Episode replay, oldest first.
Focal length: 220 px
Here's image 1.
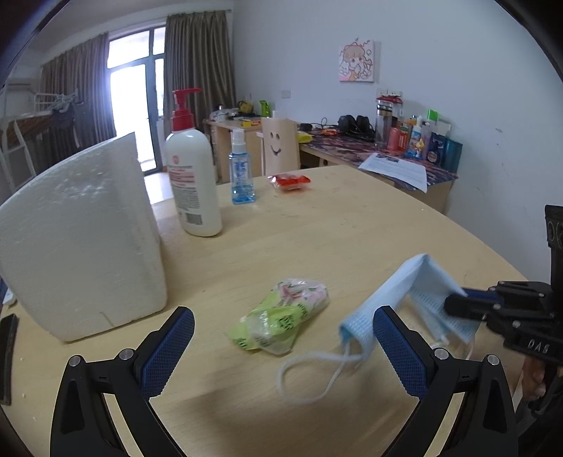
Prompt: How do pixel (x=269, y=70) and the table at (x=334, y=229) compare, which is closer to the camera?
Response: the table at (x=334, y=229)

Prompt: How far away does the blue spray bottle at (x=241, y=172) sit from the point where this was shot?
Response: 34 centimeters

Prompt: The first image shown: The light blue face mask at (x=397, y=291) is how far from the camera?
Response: 13 centimeters

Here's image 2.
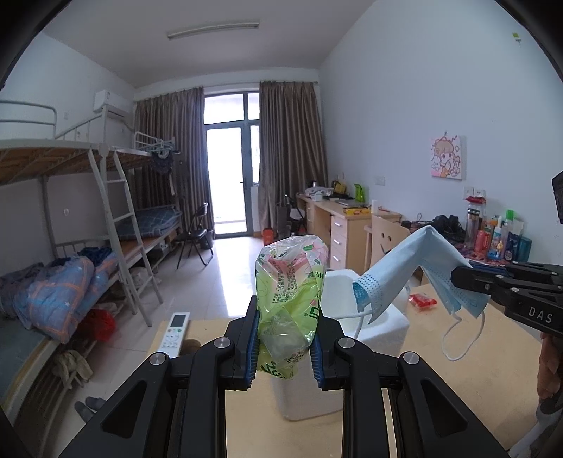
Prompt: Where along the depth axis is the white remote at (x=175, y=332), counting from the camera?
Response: 42 centimeters

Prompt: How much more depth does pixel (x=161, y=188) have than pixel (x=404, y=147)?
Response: 166 centimeters

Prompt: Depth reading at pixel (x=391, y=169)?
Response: 178 centimeters

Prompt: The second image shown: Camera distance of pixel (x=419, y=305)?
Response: 47 centimeters

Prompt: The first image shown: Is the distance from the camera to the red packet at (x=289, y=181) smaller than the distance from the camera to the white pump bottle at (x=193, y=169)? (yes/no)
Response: no

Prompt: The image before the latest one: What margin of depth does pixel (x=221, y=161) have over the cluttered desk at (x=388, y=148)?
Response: 141 centimeters

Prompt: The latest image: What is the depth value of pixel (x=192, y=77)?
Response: 272 centimeters

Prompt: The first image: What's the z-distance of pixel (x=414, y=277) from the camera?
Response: 13 centimeters

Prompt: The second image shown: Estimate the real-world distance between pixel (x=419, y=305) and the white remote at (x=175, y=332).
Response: 61 centimeters

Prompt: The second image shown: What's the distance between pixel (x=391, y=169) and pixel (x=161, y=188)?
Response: 342 centimeters

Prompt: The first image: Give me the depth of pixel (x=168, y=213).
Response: 35 centimeters

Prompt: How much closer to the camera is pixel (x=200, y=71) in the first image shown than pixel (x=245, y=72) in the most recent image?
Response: 54 centimeters

